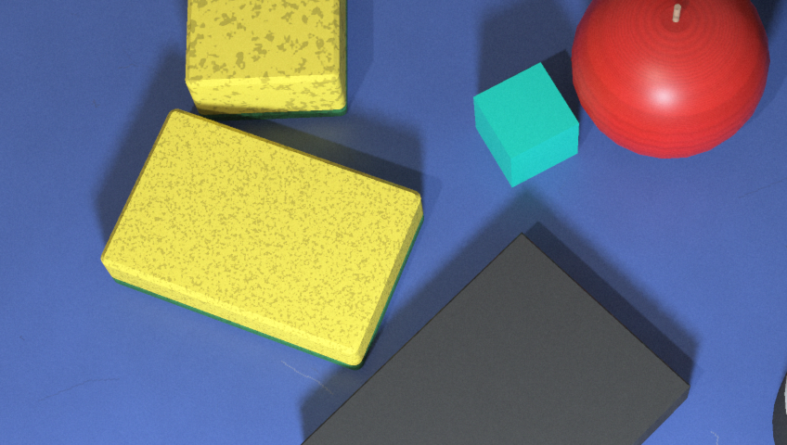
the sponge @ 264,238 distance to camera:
722 mm
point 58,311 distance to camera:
745 mm
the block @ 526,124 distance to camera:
725 mm
